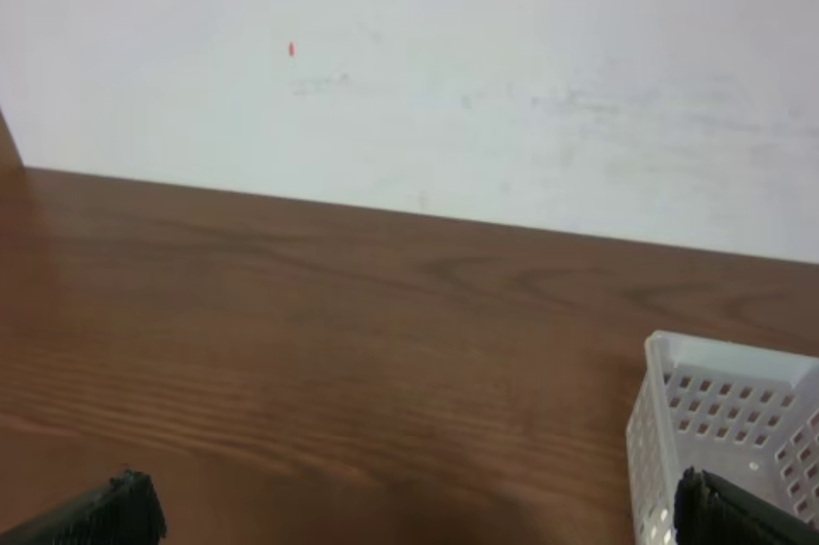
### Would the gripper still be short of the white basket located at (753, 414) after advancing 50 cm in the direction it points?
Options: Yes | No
No

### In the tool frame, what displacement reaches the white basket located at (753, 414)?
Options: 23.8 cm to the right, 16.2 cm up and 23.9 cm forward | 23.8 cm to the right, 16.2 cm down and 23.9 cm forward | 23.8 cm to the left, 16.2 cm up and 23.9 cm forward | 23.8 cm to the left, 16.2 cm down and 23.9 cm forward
23.8 cm to the right, 16.2 cm down and 23.9 cm forward

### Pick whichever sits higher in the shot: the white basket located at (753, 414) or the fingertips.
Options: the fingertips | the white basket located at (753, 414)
the white basket located at (753, 414)

